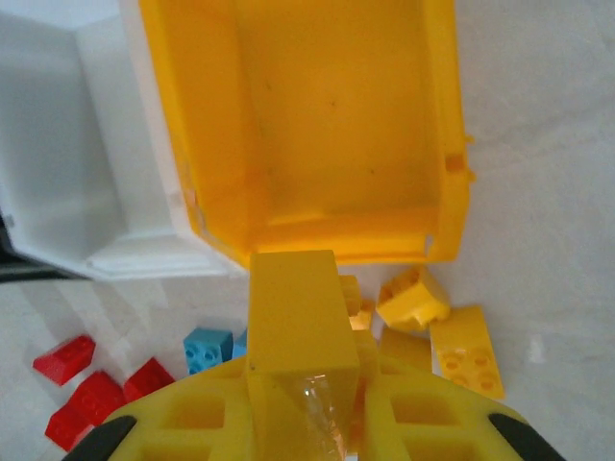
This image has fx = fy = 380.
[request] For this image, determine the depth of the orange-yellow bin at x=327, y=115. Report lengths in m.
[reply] 0.219
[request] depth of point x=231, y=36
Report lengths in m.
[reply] 0.208
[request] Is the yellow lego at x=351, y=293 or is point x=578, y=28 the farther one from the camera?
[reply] point x=578, y=28
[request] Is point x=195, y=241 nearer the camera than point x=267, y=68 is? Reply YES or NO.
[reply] YES
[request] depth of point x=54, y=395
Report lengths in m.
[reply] 0.376
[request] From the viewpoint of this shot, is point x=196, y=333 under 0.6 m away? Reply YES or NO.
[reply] YES
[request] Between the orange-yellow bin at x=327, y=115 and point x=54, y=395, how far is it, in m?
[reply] 0.385
